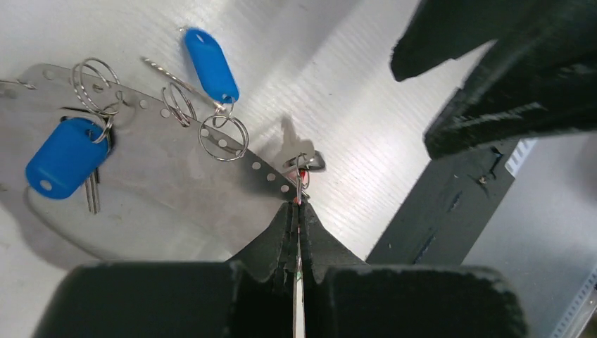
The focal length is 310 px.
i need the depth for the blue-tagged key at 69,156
14.4 centimeters
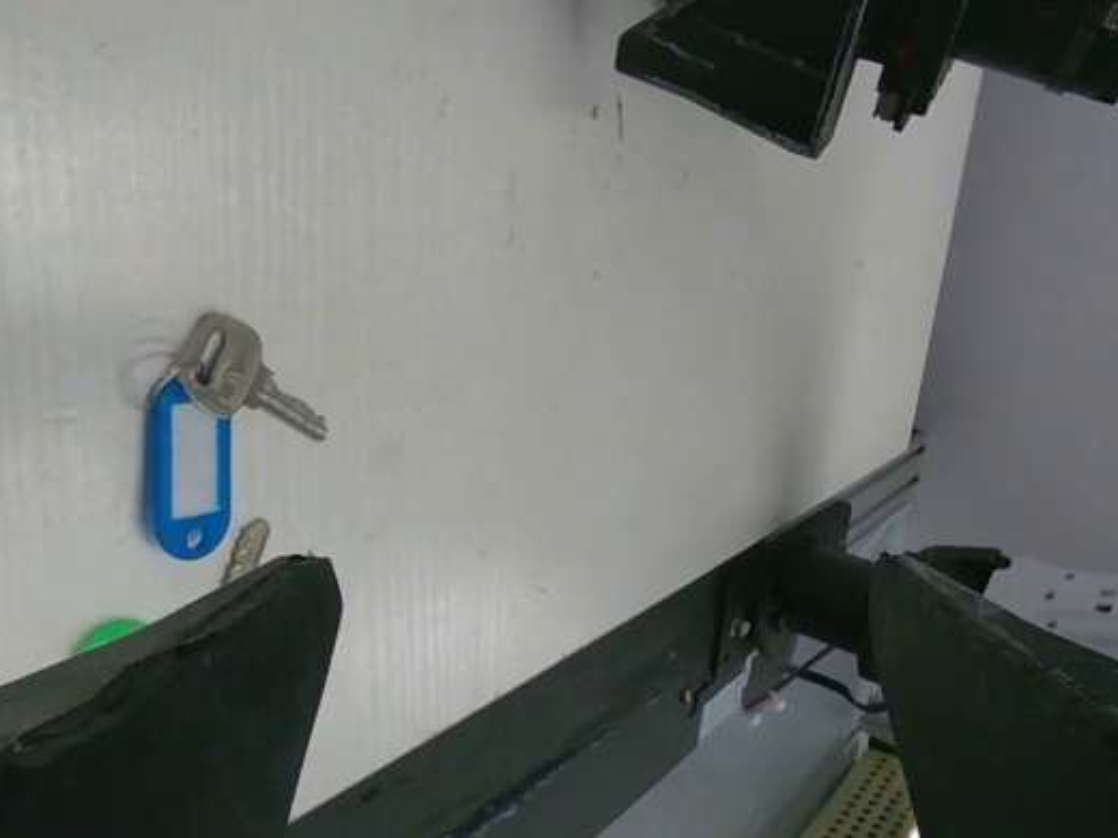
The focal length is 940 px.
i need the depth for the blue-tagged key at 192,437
24.9 centimeters
